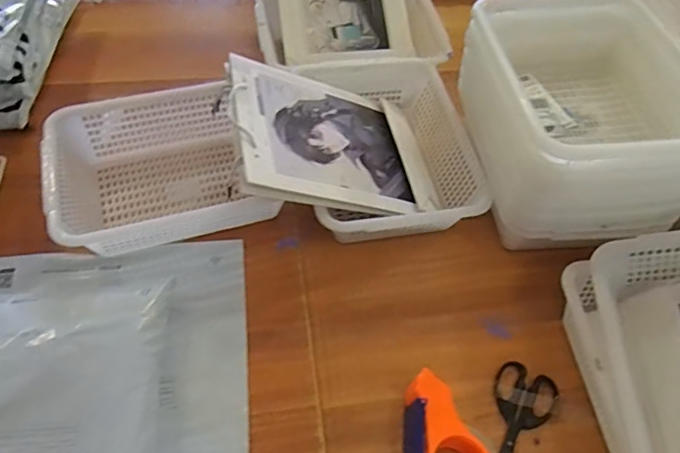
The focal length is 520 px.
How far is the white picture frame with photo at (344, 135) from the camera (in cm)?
80.8
